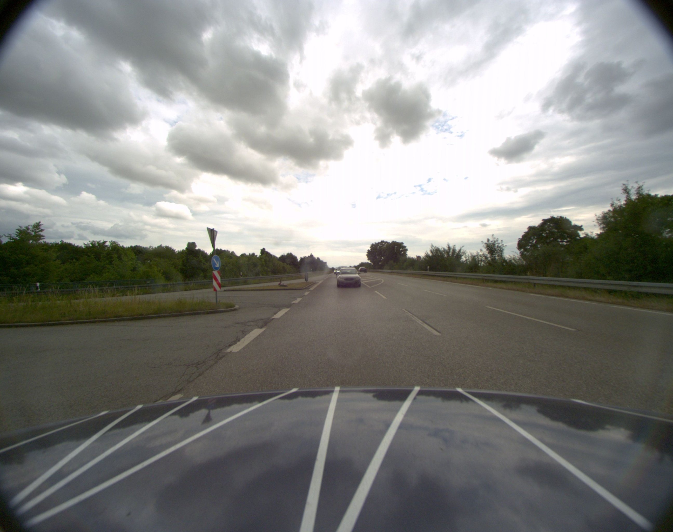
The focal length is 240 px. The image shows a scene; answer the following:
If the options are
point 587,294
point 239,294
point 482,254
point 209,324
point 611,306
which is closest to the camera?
point 209,324

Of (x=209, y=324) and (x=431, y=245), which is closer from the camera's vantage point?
(x=209, y=324)

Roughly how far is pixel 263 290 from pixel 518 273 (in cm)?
1693

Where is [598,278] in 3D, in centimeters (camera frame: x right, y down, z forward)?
(1152, 42, 1045)

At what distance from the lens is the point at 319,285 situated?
2057 cm

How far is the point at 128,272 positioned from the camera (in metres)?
21.1

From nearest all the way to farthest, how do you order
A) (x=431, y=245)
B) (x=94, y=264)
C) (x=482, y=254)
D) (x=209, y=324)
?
(x=209, y=324) → (x=482, y=254) → (x=431, y=245) → (x=94, y=264)

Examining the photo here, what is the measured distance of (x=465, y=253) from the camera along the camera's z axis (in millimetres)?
27848

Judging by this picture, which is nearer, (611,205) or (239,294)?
(611,205)

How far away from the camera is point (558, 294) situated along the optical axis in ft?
33.1

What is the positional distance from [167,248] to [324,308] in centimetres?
7842

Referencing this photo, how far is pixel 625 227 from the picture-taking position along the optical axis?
32.1 feet

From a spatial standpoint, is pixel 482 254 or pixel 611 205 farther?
pixel 482 254

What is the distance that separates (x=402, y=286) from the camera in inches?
683

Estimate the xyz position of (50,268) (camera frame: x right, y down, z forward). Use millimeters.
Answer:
(-29370, 15, 24149)

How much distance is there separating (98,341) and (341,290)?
12.1m

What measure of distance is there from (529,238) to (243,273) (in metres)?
43.8

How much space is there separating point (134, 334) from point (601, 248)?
57.7ft

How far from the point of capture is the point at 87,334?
6328 millimetres

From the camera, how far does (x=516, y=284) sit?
1507cm

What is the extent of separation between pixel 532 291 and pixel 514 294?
78 centimetres

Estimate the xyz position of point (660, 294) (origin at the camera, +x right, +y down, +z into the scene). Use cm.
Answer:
(974, 79, 714)

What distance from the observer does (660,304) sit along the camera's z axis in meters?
7.05
